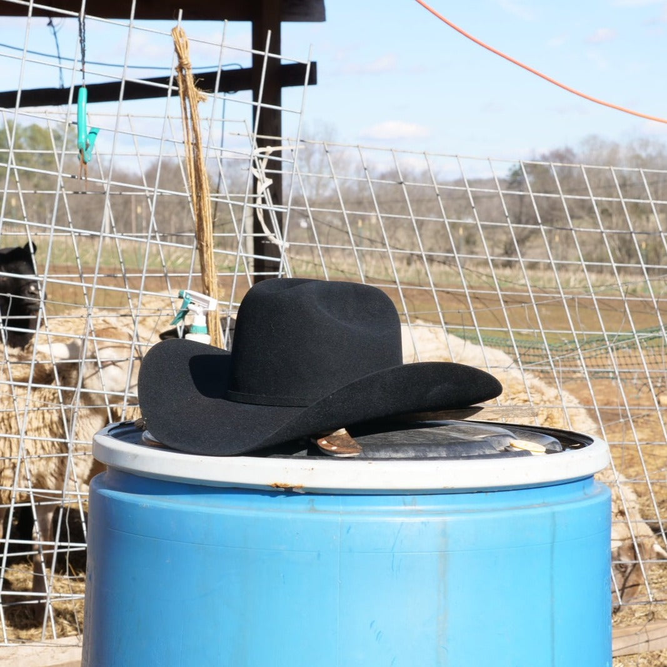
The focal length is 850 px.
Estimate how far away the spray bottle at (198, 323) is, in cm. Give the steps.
Edge pixels: (200, 293), (189, 340)
True span ≈ 15.4 cm
Span in the image = √((200 − 189)² + (340 − 293)²) = 48 px
Distance from the camera = focal length × true span / span in the image = 850 × 15.4 / 48 = 272.7 cm
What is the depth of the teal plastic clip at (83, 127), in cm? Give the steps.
Edge pixels: (85, 87), (85, 164)
True span ≈ 25.6 cm
Span in the image = 164 − 87 = 77 px
Distance from the camera = focal length × true span / span in the image = 850 × 25.6 / 77 = 282.6 cm
